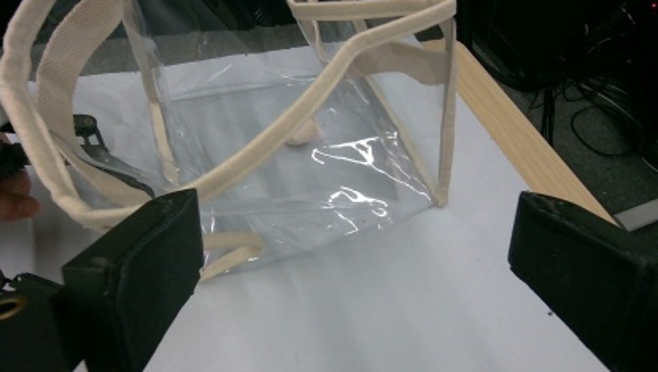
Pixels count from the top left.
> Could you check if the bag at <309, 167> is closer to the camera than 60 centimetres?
yes
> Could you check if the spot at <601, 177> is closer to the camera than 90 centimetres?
no
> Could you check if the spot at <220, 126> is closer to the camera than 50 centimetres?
yes
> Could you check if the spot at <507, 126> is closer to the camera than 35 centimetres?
no
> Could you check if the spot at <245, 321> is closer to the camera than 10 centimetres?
no
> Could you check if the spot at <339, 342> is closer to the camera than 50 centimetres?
yes
